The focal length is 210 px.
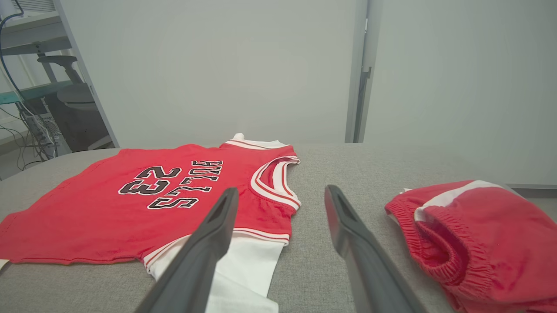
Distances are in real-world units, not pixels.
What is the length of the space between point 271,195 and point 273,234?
67 millimetres

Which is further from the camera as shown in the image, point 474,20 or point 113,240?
point 474,20

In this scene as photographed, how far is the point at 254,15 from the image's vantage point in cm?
61.1

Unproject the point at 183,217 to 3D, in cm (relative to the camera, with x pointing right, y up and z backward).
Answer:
(-12.6, -8.2, -28.2)

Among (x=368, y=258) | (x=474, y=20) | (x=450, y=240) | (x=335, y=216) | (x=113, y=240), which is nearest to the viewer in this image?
(x=368, y=258)

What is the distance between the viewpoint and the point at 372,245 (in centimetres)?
7.4

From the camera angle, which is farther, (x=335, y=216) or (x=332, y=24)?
(x=332, y=24)

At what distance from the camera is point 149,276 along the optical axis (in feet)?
0.723

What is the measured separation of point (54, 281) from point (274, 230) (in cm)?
25.6

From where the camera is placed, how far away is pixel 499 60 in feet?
1.926

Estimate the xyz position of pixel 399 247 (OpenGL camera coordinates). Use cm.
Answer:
(13.2, -10.1, -23.1)

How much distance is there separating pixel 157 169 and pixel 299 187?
0.270 metres

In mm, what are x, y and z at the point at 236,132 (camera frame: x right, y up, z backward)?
(-155, 82, -788)

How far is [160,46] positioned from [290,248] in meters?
0.717

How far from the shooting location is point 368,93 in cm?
69.1

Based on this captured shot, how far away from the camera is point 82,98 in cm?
95.9

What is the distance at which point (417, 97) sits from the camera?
0.672 m

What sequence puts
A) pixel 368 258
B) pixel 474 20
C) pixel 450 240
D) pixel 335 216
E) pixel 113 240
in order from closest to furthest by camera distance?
pixel 368 258 < pixel 335 216 < pixel 450 240 < pixel 113 240 < pixel 474 20

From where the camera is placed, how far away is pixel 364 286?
64 mm

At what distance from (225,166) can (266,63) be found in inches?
16.63

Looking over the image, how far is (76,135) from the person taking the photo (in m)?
1.073

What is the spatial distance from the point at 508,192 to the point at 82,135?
1.552m
